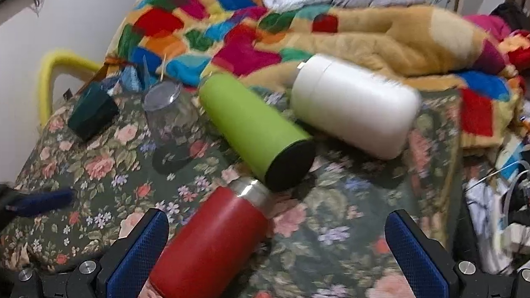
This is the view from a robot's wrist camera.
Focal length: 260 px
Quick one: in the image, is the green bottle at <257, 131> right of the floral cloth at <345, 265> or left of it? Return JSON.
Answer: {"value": "left"}
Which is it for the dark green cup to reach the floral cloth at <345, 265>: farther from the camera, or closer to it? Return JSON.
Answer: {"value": "closer"}
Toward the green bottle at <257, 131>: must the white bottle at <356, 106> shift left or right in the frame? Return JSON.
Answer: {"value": "left"}
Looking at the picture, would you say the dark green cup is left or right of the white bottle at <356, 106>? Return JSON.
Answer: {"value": "left"}
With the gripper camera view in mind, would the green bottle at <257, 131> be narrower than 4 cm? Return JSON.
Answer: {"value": false}
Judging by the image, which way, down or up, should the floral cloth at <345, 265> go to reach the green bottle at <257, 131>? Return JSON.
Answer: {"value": "up"}
